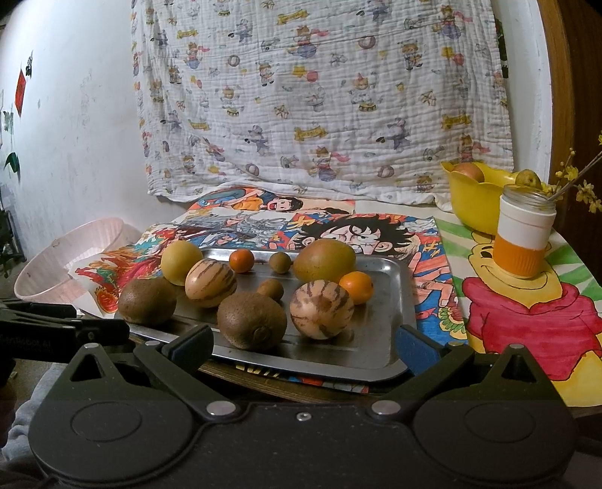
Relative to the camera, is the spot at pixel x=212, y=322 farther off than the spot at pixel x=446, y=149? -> no
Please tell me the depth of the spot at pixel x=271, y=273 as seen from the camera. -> In this image, the depth of the spot at pixel x=271, y=273 is roughly 346 millimetres.
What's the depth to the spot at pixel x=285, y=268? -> From the look of it, the spot at pixel x=285, y=268 is 339 millimetres from the camera.
